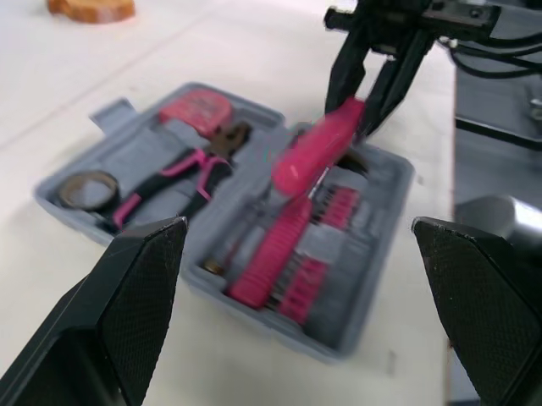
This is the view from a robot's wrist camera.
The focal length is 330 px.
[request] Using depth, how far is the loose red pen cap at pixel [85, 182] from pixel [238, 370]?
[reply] No loose red pen cap in view, so I can't say.
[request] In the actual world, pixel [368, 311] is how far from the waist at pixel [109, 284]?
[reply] The camera can't see the waist from here.
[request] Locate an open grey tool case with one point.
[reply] [139, 147]
